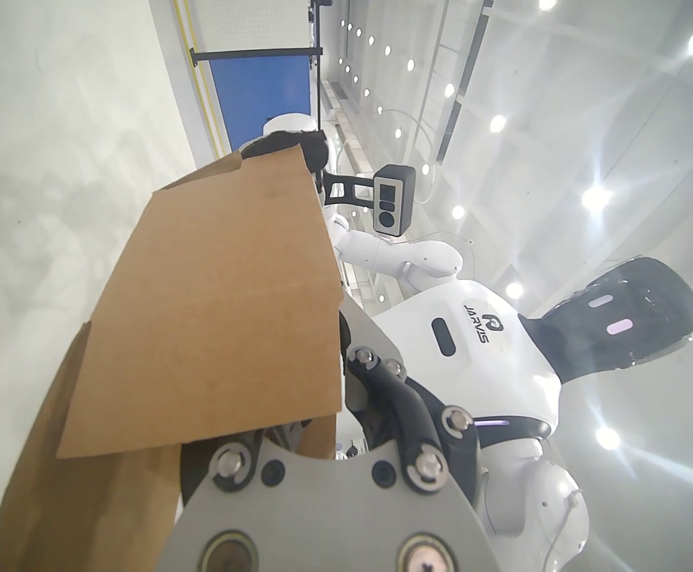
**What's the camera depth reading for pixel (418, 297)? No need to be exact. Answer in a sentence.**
The camera is separated from pixel (418, 297) by 0.5 metres.

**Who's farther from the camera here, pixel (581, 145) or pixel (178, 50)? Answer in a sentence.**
Checking pixel (581, 145) against pixel (178, 50), the farther from the camera turns out to be pixel (581, 145).

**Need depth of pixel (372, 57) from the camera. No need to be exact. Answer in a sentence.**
Looking through the camera, pixel (372, 57) is about 6.2 metres away.

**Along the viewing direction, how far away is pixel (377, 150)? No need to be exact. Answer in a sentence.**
From the lens, pixel (377, 150) is about 7.0 metres away.

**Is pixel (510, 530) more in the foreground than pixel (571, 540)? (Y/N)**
N

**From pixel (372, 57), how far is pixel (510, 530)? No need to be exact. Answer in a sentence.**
The direct distance between pixel (372, 57) and pixel (510, 530) works out to 8.5 metres.

